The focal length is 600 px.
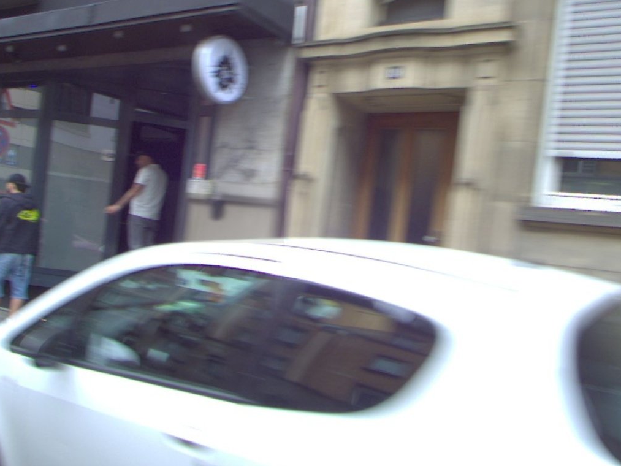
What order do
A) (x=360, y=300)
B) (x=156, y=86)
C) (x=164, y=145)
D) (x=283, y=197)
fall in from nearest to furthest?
(x=360, y=300), (x=283, y=197), (x=156, y=86), (x=164, y=145)

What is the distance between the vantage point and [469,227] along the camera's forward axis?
4.62 metres

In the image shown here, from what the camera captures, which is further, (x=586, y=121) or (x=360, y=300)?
(x=586, y=121)

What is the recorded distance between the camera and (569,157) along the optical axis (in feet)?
15.2

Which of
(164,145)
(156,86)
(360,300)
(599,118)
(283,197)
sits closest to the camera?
(360,300)

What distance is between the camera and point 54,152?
792 centimetres

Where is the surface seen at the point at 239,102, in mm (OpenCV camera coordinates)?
(-702, -1242, 6045)

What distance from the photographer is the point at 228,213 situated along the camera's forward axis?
570 cm

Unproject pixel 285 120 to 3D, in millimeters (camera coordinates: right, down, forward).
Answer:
(-231, -1034, 5823)

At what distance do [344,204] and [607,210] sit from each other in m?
2.39

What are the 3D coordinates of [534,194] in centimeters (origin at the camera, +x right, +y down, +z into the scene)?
(173, -28, 465)

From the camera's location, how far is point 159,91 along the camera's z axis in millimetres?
8037

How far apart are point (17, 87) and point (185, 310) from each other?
7.96 m

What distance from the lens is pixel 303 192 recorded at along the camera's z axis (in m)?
5.50

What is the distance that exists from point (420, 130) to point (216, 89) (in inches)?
78.6

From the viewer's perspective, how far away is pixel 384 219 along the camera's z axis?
6733 mm

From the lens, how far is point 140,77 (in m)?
8.01

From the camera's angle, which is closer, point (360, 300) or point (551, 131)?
point (360, 300)

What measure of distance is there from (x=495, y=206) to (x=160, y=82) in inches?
191

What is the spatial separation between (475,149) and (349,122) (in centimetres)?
158

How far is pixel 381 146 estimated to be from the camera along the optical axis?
21.2ft

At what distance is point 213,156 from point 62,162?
2871 mm

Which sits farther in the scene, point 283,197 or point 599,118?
point 283,197
